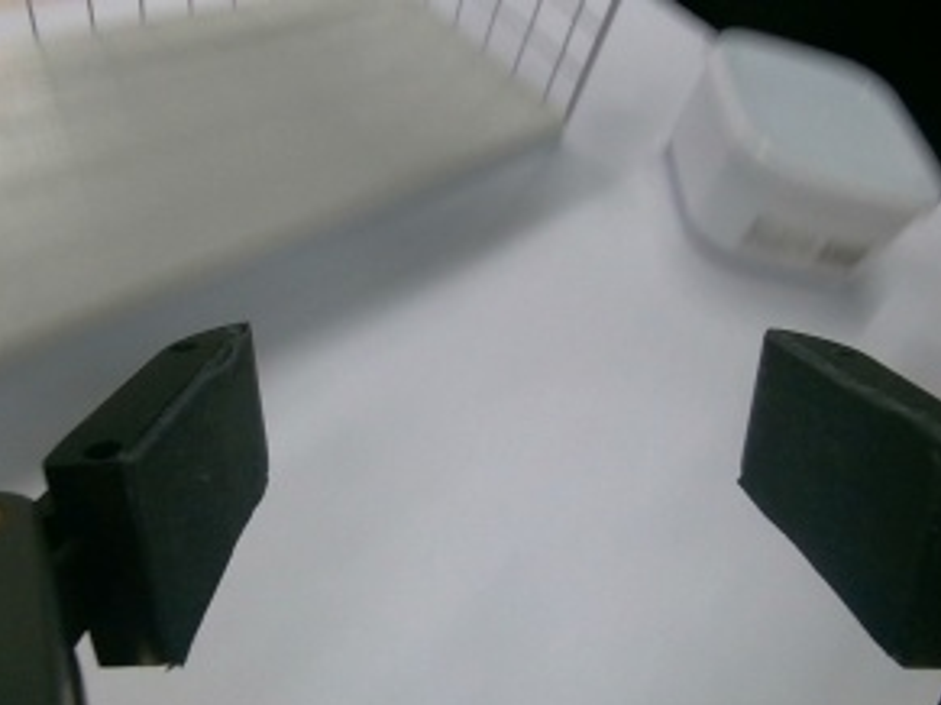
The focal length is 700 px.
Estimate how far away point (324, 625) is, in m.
0.21
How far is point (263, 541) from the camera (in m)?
0.22
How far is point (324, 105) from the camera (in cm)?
33.9
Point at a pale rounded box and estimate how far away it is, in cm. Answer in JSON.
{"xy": [810, 153], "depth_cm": 32.3}
